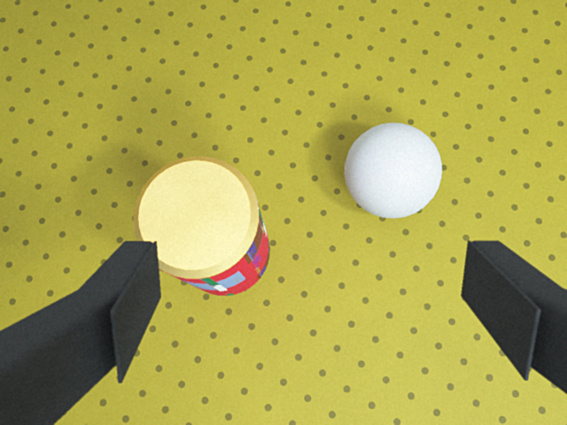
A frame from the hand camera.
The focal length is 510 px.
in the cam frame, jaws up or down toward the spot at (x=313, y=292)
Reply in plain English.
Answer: For the fingers to point right at the spot at (x=313, y=292), the wrist-cam view says move down.
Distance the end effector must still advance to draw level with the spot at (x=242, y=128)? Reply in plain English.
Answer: The approach depth from the fingertips to the spot at (x=242, y=128) is about 11.1 inches.
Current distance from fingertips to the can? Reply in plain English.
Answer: The can is located 5.3 inches from the end effector's fingertips.
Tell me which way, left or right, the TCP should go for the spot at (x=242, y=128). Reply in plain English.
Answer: In this image, the spot at (x=242, y=128) sits on the gripper's left.
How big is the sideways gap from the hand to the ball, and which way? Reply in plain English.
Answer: To line the gripper up with the ball, it needs to move 2.6 inches to the right.
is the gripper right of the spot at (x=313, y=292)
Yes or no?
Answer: no
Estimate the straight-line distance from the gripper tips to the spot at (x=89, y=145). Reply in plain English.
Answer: From the end effector fingertips to the spot at (x=89, y=145) it is 12.6 inches.
